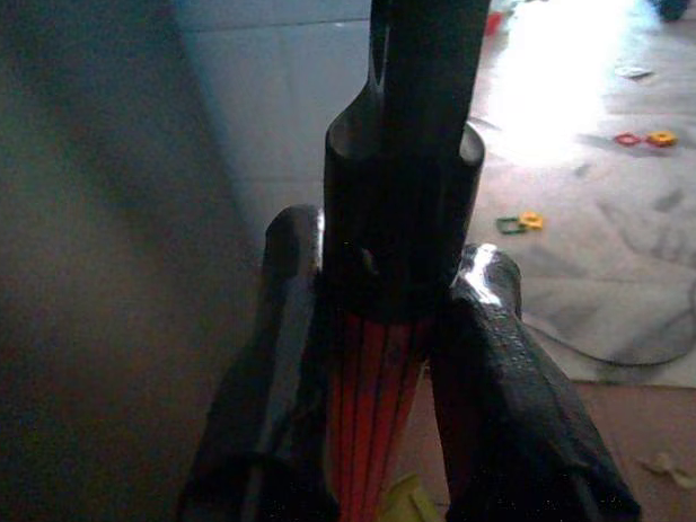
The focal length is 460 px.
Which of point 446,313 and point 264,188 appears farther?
point 264,188

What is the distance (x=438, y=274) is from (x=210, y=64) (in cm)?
65.3

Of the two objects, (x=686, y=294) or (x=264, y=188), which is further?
(x=686, y=294)

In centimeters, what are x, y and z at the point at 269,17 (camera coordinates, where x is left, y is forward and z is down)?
(10.0, 57.6, -30.8)

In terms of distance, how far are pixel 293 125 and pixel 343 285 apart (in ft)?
2.08

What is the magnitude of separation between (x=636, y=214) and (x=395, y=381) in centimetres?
149.1

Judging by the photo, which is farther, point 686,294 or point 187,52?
point 686,294

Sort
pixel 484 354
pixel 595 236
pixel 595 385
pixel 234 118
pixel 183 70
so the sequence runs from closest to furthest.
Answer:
pixel 484 354 → pixel 183 70 → pixel 234 118 → pixel 595 385 → pixel 595 236

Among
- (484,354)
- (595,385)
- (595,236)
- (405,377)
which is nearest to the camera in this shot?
(484,354)

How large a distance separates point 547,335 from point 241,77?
2.748 feet

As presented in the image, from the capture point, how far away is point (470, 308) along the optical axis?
0.255ft

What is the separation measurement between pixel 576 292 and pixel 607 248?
0.20m

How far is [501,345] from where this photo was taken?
0.07 meters

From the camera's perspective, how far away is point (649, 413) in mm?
897

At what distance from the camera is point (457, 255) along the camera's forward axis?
7.6 centimetres

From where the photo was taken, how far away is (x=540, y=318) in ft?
3.53

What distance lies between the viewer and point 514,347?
68 millimetres

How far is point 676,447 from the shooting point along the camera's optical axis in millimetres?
851

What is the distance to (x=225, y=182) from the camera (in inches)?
25.72

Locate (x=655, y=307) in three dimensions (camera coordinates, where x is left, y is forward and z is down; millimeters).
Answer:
(-719, 1070, 108)

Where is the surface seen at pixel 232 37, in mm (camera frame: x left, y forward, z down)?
(152, 601, -295)

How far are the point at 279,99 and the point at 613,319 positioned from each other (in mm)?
894

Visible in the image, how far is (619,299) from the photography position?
109.6cm
